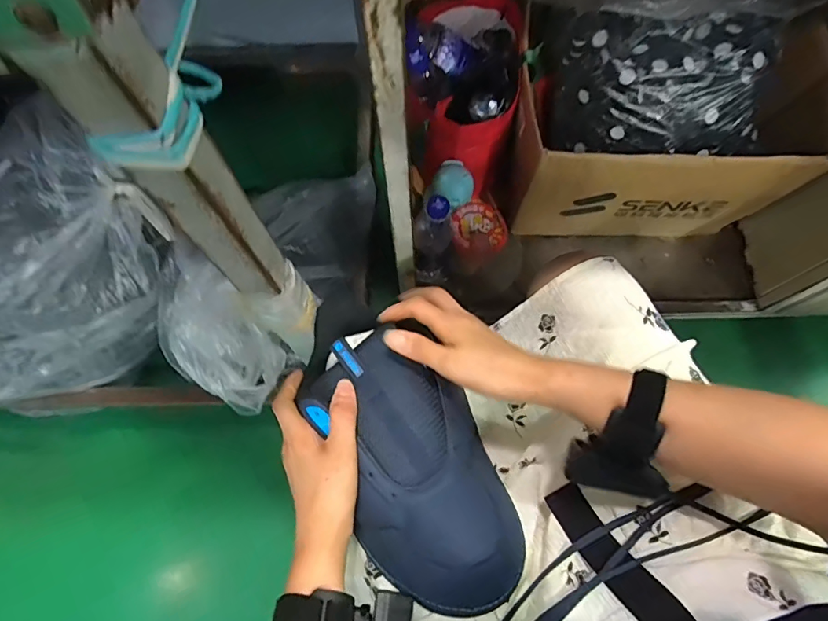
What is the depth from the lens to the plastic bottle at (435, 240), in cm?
75.6
